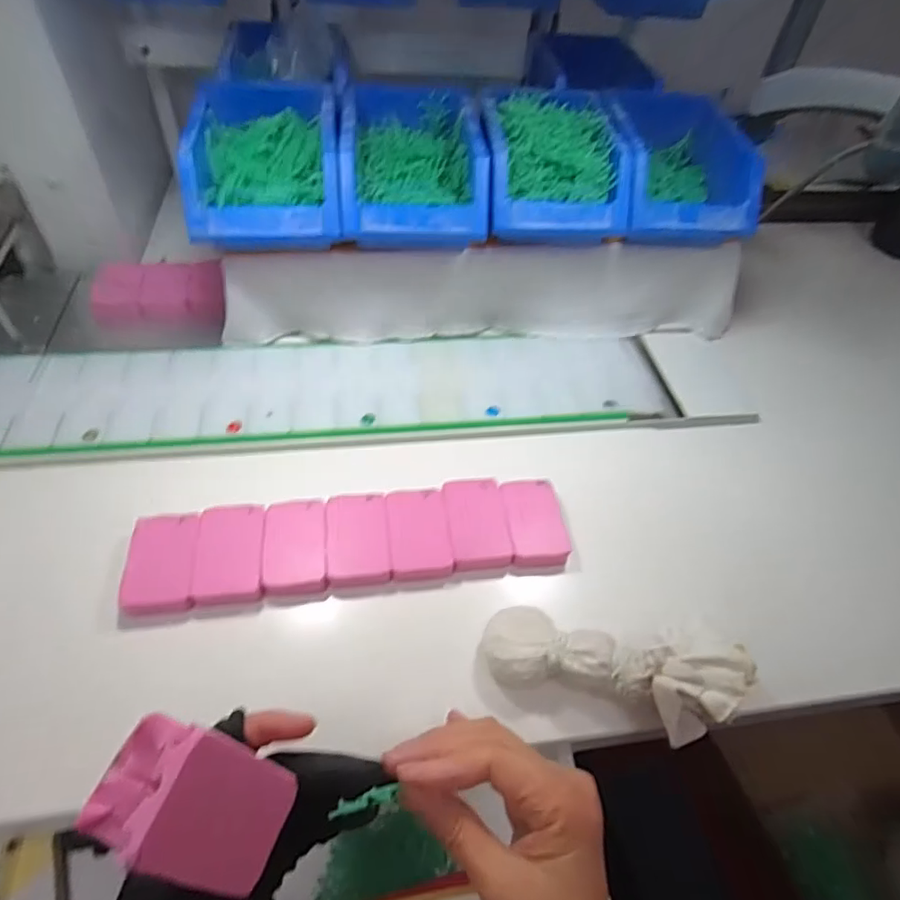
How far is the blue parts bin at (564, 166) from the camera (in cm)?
54.2
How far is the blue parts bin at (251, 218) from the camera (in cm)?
50.5
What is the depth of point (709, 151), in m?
0.518
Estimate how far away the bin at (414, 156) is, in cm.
52.2
